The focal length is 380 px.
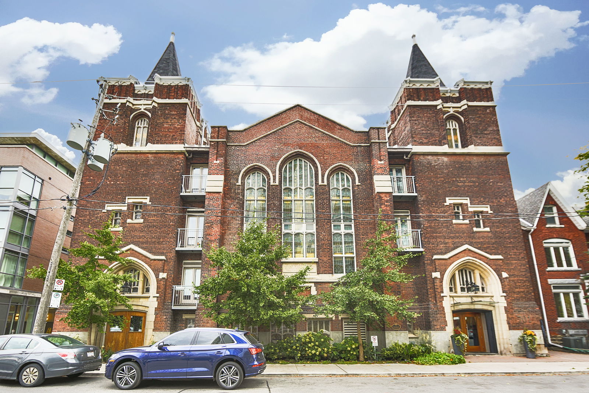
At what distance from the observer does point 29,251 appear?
79.4 ft

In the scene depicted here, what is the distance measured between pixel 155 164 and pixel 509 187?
18.5m

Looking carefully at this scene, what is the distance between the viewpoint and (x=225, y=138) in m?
20.2

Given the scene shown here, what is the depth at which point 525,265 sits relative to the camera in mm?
18828

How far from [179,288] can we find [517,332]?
1587 cm

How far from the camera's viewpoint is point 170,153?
2020 cm

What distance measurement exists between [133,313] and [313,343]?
872 cm

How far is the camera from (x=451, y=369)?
13492mm

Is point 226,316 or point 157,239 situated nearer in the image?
point 226,316

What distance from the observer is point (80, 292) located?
14391 mm

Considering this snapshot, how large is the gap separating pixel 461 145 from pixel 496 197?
3.53 metres

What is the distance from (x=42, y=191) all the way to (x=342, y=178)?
2005 cm

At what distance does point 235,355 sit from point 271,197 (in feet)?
34.4

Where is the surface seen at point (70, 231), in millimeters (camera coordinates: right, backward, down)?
(-17681, -30344, 2775)

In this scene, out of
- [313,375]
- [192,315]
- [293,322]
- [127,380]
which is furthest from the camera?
[192,315]

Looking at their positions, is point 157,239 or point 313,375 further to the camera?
point 157,239

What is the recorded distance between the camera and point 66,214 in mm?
13156

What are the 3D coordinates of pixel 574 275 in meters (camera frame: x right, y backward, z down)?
(14.71, -20.22, 4.17)

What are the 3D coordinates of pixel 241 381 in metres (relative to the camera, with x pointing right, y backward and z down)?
(-1.35, -9.73, 4.68)

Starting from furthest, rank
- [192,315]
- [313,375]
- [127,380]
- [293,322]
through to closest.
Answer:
1. [192,315]
2. [293,322]
3. [313,375]
4. [127,380]

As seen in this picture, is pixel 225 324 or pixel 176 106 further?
pixel 176 106

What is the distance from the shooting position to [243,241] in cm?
1565

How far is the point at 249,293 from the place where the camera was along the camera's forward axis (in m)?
14.5
